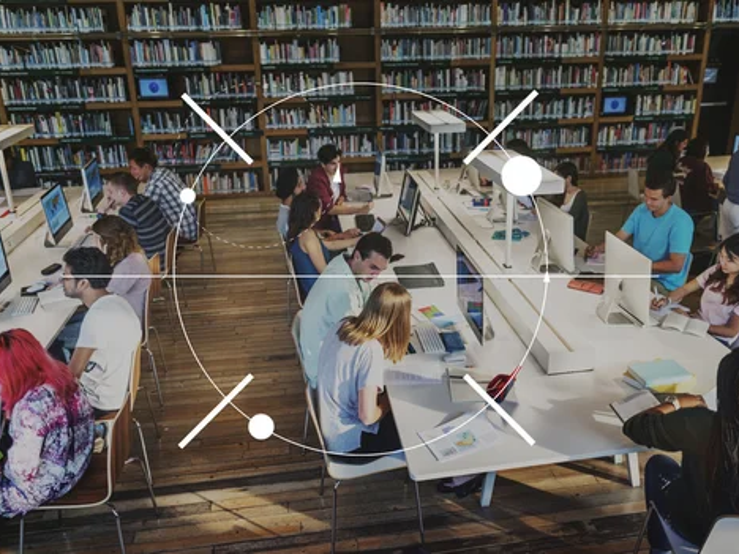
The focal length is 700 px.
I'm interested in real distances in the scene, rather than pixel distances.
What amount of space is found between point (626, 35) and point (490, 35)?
1.64m

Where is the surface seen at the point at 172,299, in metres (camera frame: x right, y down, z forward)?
(-1.54, 0.17, 5.59)

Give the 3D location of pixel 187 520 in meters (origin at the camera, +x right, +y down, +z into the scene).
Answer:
(-0.84, 1.12, 3.29)

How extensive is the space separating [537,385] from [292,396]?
5.58 feet

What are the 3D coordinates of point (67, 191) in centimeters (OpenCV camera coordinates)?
(-276, -78, 657)

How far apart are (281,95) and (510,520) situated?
5.80 meters

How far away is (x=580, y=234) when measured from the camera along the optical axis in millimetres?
4956

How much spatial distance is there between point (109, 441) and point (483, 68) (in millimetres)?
6549

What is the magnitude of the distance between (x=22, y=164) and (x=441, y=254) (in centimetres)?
395

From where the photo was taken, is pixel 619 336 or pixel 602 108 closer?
pixel 619 336

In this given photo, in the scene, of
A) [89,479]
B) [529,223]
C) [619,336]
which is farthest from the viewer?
[529,223]

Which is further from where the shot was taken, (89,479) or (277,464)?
(277,464)

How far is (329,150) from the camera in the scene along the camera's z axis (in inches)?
215

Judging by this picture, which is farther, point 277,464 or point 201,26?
point 201,26

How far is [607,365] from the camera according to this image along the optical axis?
10.3 ft

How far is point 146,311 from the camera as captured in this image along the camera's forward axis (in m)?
3.94

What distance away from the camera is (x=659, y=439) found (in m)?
2.39

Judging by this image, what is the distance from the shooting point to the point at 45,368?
2.62 meters

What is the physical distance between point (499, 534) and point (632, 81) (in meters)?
6.64

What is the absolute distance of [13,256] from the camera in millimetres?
4857

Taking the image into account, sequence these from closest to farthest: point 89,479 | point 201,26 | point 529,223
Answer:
point 89,479
point 529,223
point 201,26

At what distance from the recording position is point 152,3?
748cm

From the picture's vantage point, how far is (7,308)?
3.99 m
